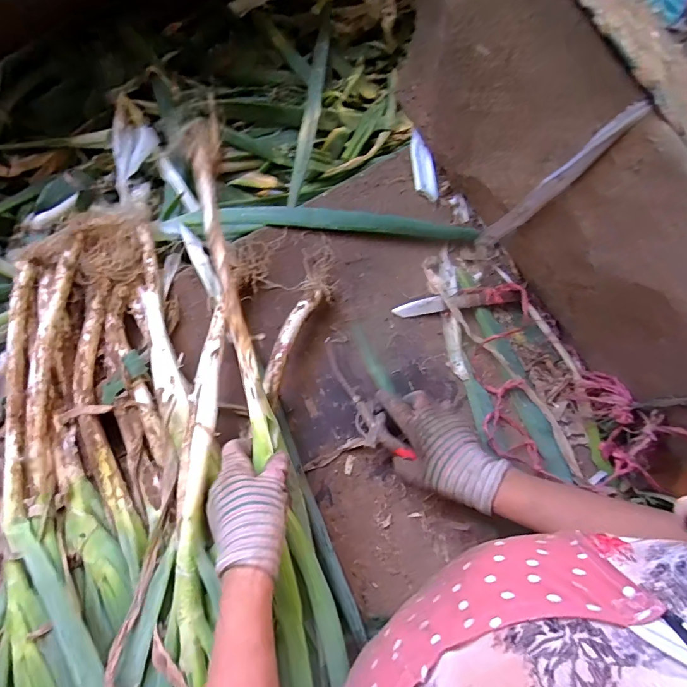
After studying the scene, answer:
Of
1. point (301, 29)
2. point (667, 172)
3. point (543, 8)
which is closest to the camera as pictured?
point (667, 172)

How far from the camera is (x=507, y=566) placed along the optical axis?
29.6 centimetres

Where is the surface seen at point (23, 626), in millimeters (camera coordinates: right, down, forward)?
(-344, 304, 462)

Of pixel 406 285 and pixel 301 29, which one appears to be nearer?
pixel 406 285

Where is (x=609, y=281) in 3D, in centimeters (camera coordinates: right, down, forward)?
(25.3, -5.9, 40.9)

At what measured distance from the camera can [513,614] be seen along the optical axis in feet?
0.855

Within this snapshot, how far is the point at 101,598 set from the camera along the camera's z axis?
484mm

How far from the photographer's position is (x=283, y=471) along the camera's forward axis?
0.440 m

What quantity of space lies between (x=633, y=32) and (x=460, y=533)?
51.1 cm

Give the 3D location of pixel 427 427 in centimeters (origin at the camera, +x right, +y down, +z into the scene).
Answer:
(9.3, 9.3, 47.7)

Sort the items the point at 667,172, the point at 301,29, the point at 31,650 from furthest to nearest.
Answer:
the point at 301,29 > the point at 31,650 > the point at 667,172

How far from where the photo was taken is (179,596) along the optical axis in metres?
0.440

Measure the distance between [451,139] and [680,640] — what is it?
0.545 m

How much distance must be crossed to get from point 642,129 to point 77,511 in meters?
0.662

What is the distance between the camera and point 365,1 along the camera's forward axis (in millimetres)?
842

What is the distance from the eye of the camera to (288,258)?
627 millimetres

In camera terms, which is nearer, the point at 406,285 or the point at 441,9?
the point at 441,9

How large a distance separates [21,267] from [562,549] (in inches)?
26.05

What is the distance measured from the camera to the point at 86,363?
543mm

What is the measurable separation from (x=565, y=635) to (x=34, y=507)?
54.4 cm

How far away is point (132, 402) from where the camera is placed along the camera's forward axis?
0.534 m

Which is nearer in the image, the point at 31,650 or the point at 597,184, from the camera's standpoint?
the point at 597,184

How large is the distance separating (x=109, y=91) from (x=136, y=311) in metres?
0.429
